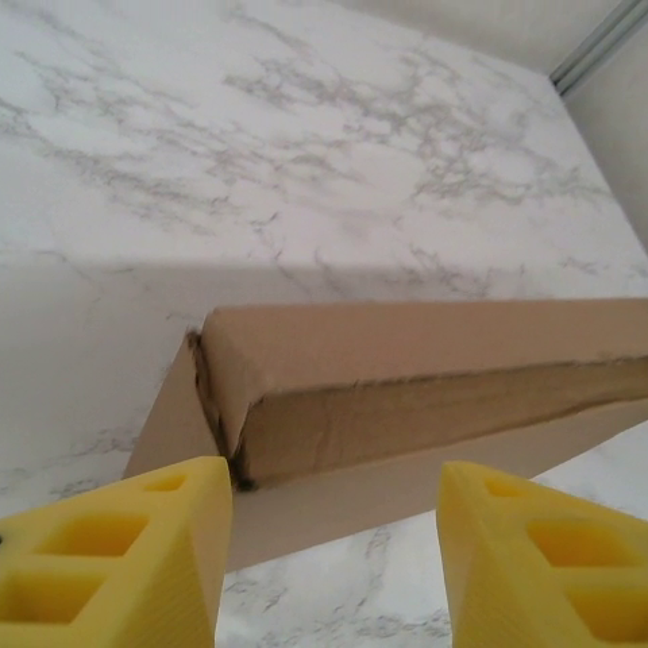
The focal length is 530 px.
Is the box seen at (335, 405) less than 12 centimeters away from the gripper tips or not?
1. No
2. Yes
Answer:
2. Yes
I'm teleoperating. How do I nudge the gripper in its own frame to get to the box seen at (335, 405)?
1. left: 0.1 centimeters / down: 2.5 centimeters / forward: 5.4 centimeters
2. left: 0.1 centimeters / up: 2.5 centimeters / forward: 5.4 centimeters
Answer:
1. left: 0.1 centimeters / down: 2.5 centimeters / forward: 5.4 centimeters
